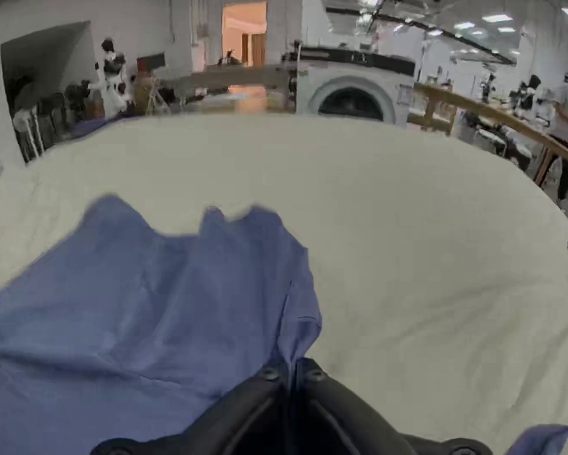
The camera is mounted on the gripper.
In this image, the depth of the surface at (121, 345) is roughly 180 millimeters.
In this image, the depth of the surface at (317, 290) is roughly 218 millimeters.
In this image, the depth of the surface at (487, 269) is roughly 221 millimeters.
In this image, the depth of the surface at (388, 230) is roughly 274 millimeters.
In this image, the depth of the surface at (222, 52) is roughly 5107 millimeters.
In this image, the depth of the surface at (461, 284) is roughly 204 millimeters.
